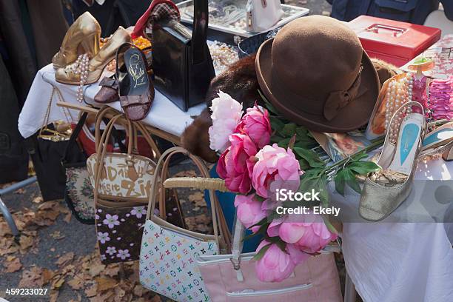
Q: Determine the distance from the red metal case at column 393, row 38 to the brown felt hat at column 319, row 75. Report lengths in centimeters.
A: approximately 47.4 cm
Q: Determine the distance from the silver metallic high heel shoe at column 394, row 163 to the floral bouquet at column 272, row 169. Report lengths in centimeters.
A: approximately 25.1 cm
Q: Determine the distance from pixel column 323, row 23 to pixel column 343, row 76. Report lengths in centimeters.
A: approximately 12.1 cm
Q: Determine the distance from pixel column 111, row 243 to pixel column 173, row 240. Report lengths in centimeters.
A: approximately 31.4 cm
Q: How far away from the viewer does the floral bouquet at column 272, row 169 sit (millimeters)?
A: approximately 1278 mm
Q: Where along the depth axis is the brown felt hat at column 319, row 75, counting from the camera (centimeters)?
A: approximately 138.5 cm
